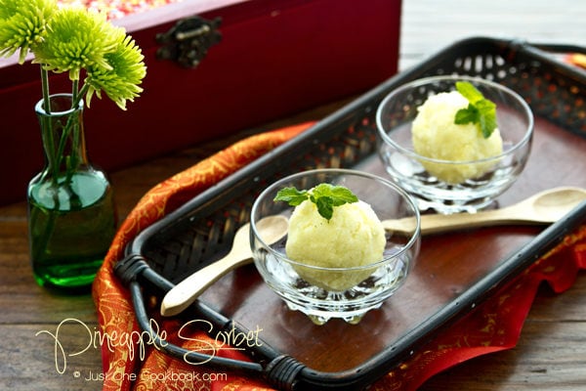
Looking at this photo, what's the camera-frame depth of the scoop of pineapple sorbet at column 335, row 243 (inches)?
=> Approximately 30.9 in.
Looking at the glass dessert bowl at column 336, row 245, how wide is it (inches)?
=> Approximately 3.6 in.
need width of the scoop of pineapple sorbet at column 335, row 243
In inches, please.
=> Approximately 2.1 in.
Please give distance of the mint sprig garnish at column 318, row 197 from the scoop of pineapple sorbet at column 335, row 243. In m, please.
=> Approximately 0.026 m.
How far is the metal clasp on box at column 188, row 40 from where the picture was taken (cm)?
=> Approximately 93.6 cm.
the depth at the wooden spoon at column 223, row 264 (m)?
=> Approximately 0.819 m.
